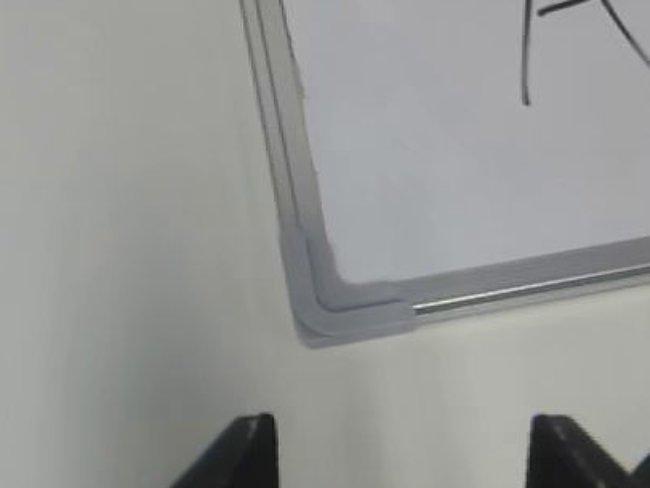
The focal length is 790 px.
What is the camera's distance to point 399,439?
30.1 cm

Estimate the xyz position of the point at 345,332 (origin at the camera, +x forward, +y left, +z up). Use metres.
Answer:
(0.310, -0.008, -0.035)

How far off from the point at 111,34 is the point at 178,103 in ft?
0.161

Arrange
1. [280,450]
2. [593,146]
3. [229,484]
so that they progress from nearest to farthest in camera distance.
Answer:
[229,484]
[280,450]
[593,146]

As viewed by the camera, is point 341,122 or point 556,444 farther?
point 341,122

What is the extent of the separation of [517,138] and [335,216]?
0.086 meters

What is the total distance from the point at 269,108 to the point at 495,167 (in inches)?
4.04

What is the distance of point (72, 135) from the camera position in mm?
357

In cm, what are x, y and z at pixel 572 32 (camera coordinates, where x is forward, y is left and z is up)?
(35.4, -11.2, 9.6)

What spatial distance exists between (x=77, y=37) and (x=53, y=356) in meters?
0.149

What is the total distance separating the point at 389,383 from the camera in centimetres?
30.9

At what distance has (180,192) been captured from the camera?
0.344 metres

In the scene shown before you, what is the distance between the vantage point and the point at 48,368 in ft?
1.050

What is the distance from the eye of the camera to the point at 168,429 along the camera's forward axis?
1.011 ft

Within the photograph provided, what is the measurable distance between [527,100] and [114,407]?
215 millimetres

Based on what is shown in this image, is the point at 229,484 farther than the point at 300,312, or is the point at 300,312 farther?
the point at 300,312

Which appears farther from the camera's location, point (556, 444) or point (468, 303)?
point (468, 303)

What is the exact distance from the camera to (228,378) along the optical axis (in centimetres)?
31.4

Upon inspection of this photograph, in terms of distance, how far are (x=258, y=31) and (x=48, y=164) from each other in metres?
0.110

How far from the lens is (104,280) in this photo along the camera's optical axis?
33.2 cm

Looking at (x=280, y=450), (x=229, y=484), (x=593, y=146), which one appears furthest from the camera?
(x=593, y=146)

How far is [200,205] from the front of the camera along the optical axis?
0.341m

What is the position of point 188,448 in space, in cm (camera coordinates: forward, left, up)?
(30.5, 5.2, -7.9)
